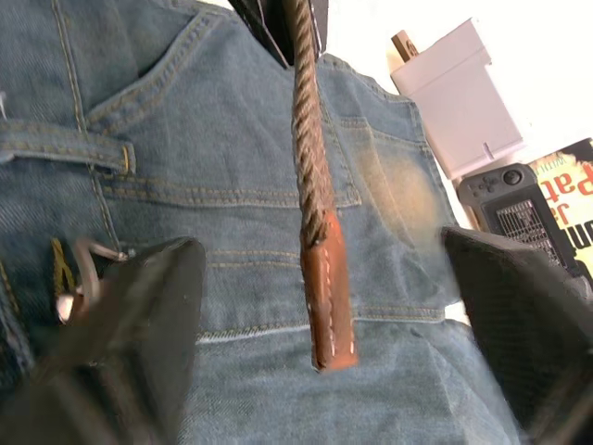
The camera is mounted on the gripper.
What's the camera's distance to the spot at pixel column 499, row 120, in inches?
Approximately 18.8 inches.
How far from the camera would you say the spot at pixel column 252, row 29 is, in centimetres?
Approximately 12.0 centimetres.
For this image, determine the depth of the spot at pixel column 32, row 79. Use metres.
Approximately 0.157 metres.
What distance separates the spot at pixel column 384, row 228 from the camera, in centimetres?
Approximately 32.8 centimetres.
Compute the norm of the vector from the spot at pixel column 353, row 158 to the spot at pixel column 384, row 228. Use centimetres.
Approximately 7.5 centimetres.
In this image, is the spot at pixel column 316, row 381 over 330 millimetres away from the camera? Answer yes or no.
No.
